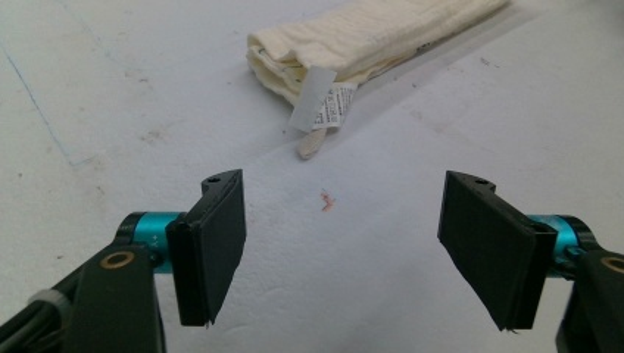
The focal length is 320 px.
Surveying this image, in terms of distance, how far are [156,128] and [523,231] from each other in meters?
0.187

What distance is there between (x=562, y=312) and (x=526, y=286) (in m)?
0.104

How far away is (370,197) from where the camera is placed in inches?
6.64

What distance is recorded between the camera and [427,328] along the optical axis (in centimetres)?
13.2

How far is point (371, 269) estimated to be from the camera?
0.476 feet

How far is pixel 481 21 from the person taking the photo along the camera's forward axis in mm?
295

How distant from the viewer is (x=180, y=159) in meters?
0.176

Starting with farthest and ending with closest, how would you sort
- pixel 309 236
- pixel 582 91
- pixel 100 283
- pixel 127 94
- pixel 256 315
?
pixel 582 91 → pixel 127 94 → pixel 309 236 → pixel 256 315 → pixel 100 283

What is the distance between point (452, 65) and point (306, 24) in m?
0.117

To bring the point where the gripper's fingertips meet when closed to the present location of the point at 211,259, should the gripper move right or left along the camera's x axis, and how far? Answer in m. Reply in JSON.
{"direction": "left", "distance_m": 0.033}

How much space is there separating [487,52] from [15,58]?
35.6 cm

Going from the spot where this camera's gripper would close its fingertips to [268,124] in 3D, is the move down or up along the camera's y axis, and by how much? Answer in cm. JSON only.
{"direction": "up", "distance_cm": 3.9}

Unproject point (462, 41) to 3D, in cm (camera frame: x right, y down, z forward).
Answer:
(12.9, -11.5, 27.1)

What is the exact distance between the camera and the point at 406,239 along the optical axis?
0.511 feet

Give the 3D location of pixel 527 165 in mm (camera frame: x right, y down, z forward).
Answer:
(129, -7, 190)

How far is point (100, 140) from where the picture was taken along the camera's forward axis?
18.0 cm

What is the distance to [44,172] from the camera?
0.165 metres

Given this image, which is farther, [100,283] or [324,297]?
[324,297]

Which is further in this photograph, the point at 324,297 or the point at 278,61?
the point at 278,61

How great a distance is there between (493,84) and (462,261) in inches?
7.81

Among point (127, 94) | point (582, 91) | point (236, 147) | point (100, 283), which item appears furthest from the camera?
point (582, 91)

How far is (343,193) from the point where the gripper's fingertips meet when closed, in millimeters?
56

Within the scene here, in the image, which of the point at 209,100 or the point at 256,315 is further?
the point at 209,100

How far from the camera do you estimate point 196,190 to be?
6.46 inches

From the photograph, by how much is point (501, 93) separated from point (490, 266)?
19.8cm

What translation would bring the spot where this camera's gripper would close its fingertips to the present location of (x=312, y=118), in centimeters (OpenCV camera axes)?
(-0.9, -3.3, 2.8)

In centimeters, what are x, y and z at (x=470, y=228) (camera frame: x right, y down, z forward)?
(4.2, 1.4, 8.5)
